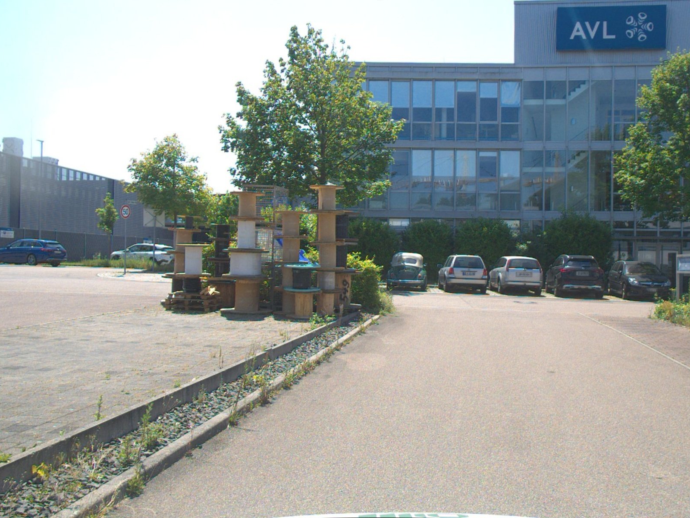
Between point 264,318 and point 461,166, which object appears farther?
point 461,166

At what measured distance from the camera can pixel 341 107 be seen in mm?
27572

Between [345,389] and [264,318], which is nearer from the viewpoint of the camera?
[345,389]

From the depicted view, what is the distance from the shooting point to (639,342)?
1247cm

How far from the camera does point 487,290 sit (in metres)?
29.6

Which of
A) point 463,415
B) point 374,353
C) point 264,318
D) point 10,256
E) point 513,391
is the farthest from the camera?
point 10,256

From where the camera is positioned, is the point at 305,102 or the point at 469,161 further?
the point at 469,161

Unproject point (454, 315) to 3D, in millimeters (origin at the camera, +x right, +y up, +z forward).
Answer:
(2758, -1370, 17494)

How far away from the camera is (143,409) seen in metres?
5.87

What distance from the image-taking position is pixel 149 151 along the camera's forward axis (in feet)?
122

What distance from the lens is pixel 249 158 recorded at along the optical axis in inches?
1178

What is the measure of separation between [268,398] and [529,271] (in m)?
21.7

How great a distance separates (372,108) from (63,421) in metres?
23.1

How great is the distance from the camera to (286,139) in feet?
89.1

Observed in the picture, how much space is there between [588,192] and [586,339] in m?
26.1

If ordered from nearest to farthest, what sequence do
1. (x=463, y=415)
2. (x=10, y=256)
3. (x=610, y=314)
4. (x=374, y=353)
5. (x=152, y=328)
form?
(x=463, y=415) < (x=374, y=353) < (x=152, y=328) < (x=610, y=314) < (x=10, y=256)

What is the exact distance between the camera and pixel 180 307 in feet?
54.0

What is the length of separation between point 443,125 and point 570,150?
7.00m

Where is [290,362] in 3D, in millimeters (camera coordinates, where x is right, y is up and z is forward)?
(-744, -1363, 9652)

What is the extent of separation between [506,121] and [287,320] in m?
26.4

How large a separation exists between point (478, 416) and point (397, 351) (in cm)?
453

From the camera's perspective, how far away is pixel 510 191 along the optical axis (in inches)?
1478

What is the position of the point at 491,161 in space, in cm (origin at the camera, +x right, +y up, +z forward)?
(827, 525, 3894)
